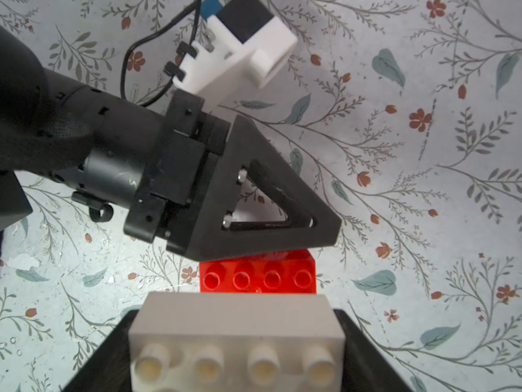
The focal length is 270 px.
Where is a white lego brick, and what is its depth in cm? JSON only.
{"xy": [239, 356], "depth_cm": 7.0}
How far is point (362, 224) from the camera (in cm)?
21.5
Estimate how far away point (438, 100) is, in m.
0.21
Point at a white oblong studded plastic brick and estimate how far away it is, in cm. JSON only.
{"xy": [318, 364], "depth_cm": 6.8}
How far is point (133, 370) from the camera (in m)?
0.07
